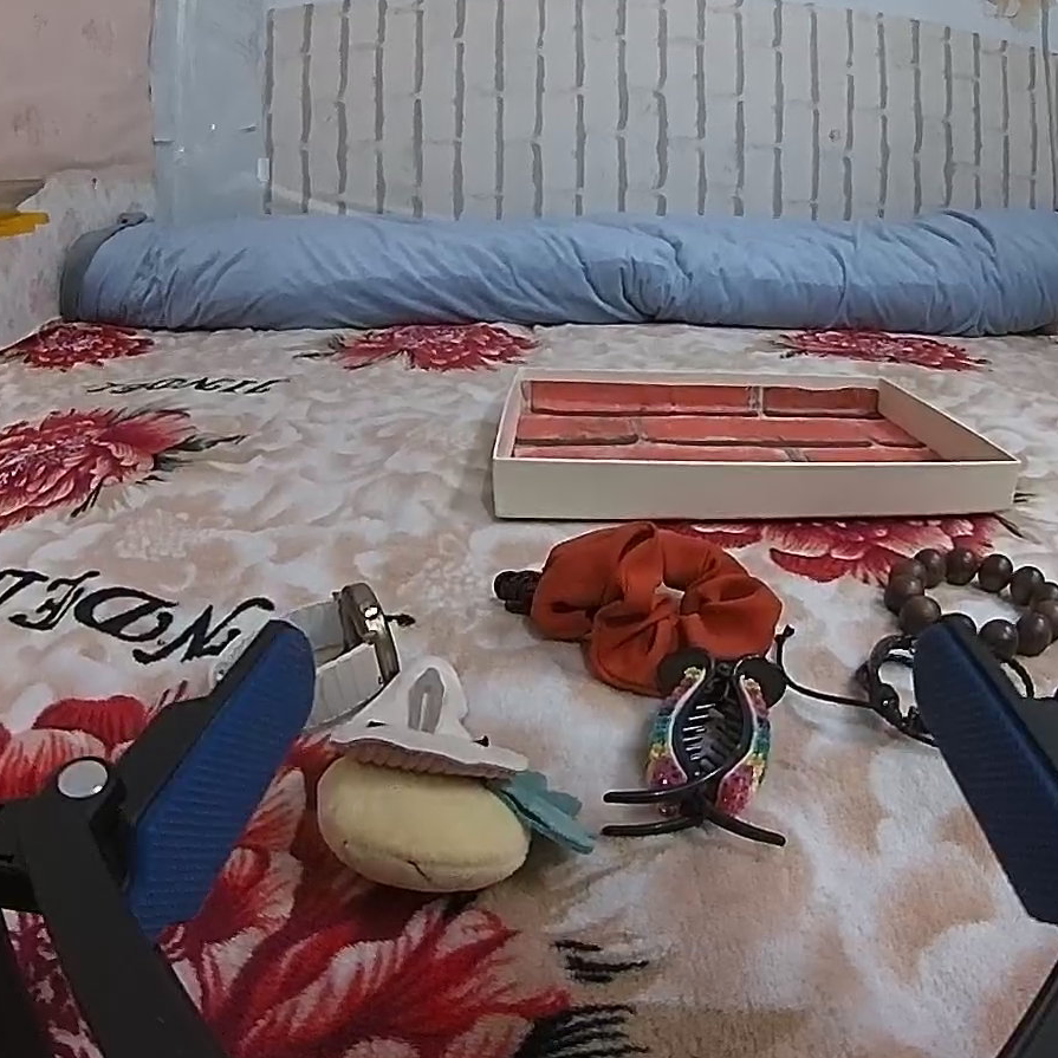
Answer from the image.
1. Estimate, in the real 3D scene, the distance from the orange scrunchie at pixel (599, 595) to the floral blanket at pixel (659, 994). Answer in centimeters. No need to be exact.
~16 cm
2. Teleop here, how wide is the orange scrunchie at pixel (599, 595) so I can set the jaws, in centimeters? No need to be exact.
Approximately 9 cm.
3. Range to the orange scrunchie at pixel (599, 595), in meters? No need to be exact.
That's 0.28 m.
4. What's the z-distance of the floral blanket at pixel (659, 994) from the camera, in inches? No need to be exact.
5 in from the camera.
